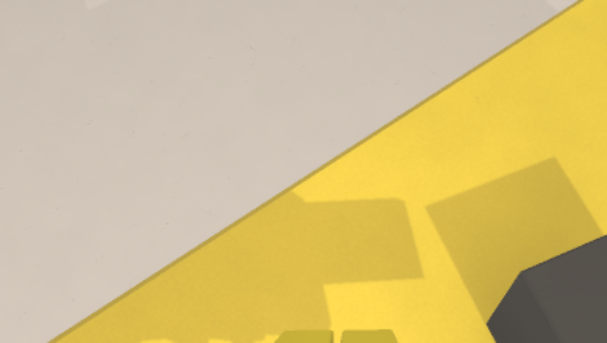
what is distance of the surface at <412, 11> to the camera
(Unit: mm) 1039 millimetres
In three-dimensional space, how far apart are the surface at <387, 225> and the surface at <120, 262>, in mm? 706 millimetres
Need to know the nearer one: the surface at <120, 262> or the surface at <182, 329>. the surface at <182, 329>
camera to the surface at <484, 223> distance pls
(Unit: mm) 204 millimetres
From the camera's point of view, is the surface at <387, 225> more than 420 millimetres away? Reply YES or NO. NO
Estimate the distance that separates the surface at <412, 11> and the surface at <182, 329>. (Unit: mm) 899 millimetres
